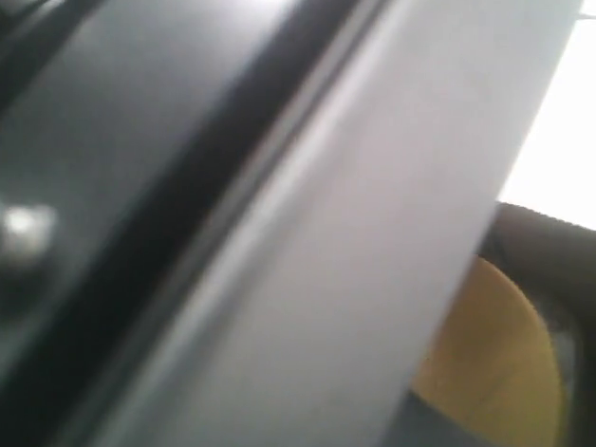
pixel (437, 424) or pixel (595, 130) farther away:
pixel (595, 130)
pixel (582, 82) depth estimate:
46.8 cm
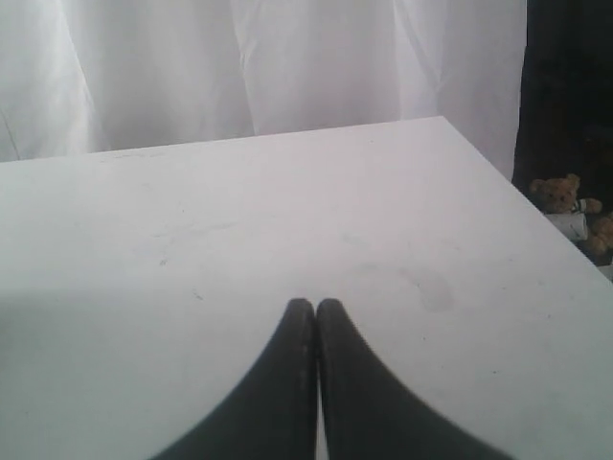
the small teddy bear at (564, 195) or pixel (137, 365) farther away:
the small teddy bear at (564, 195)
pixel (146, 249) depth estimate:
48.8 cm
